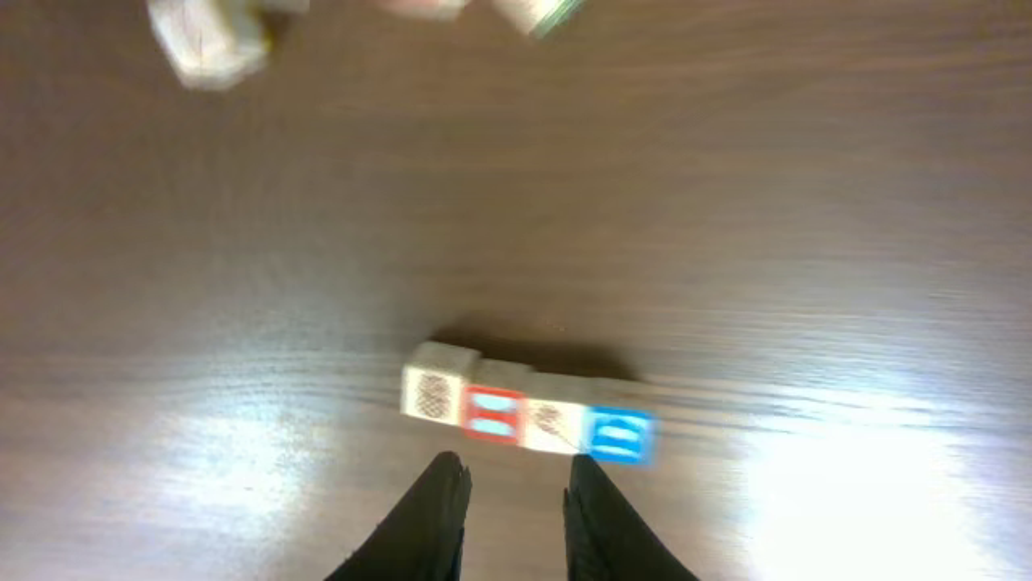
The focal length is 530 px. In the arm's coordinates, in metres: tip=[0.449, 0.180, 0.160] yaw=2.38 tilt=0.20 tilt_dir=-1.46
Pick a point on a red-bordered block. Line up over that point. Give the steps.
Red-bordered block: pixel (492, 410)
Spot straight below the gripper: (567, 261)
Gap right in the picture ≈ -0.031 m
Gap up in the picture ≈ -0.066 m
Picture right, in the arm's axes = (cos(yaw), sin(yaw)) = (cos(2.38), sin(2.38)) = (-0.724, 0.690)
Picture up, in the arm's axes = (-sin(yaw), cos(yaw)) = (-0.690, -0.724)
Move = gap right · picture right + gap up · picture up = -0.031 · (-0.724, 0.690) + (-0.066) · (-0.690, -0.724) = (0.068, 0.026) m
Target = tip + move = (0.449, 0.180) + (0.068, 0.026) = (0.517, 0.206) m
Length of the move = √(0.068² + 0.026²) = 0.073 m
Lined up to begin with (within 0.02 m)? 0.073 ≥ 0.02, so no
